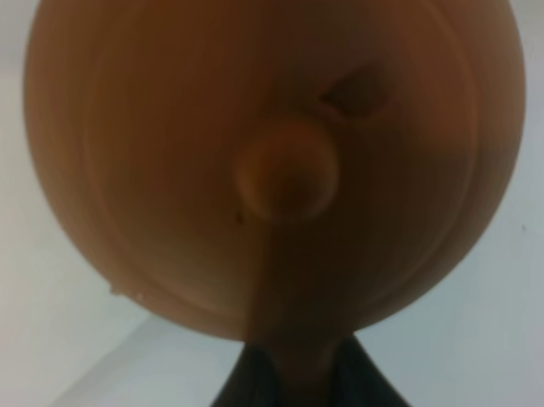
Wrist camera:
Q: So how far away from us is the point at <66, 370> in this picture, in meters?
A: 0.30 meters.
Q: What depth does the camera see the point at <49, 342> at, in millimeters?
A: 297 millimeters.
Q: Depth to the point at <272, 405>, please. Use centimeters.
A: 10 centimeters.
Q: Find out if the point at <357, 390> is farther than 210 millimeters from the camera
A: Nope.
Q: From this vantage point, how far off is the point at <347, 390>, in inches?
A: 4 inches.
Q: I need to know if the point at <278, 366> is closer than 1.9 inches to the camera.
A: Nope.
